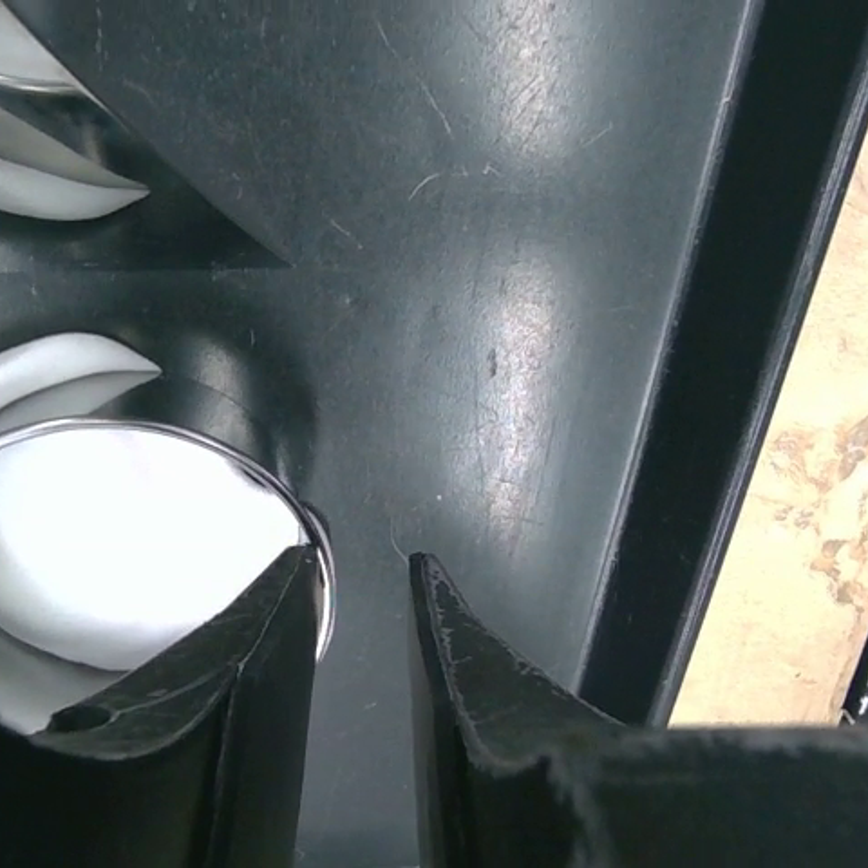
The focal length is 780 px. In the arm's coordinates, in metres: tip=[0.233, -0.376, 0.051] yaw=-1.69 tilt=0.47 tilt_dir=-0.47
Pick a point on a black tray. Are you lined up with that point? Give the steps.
Black tray: pixel (528, 181)
Going straight down, the gripper lands at: (340, 480)
Offset right in the image ≈ 0.041 m
Offset up in the image ≈ 0.067 m
Image right, in the arm's axes = (cos(yaw), sin(yaw)) = (cos(-1.69), sin(-1.69)) = (-0.119, -0.993)
Image up, in the arm's axes = (-sin(yaw), cos(yaw)) = (0.993, -0.119)
Move = offset right × image right + offset up × image up = 0.041 × (-0.119, -0.993) + 0.067 × (0.993, -0.119) = (0.062, -0.049) m
Goal = tip + move = (0.233, -0.376) + (0.062, -0.049) = (0.295, -0.425) m
Distance to move = √(0.062² + (-0.049)²) = 0.079 m
Lined up (within 0.02 m)? 0.079 ≥ 0.02, so no
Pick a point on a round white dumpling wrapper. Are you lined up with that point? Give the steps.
Round white dumpling wrapper: pixel (113, 528)
Going straight down, the gripper lands at: (340, 480)
Offset right in the image ≈ -0.049 m
Offset up in the image ≈ -0.002 m
Image right, in the arm's axes = (cos(yaw), sin(yaw)) = (cos(-1.69), sin(-1.69)) = (-0.119, -0.993)
Image up, in the arm's axes = (-sin(yaw), cos(yaw)) = (0.993, -0.119)
Move = offset right × image right + offset up × image up = -0.049 × (-0.119, -0.993) + (-0.002) × (0.993, -0.119) = (0.004, 0.049) m
Goal = tip + move = (0.233, -0.376) + (0.004, 0.049) = (0.237, -0.327) m
Distance to move = √(0.004² + 0.049²) = 0.049 m
Lined up (within 0.02 m)? 0.049 ≥ 0.02, so no
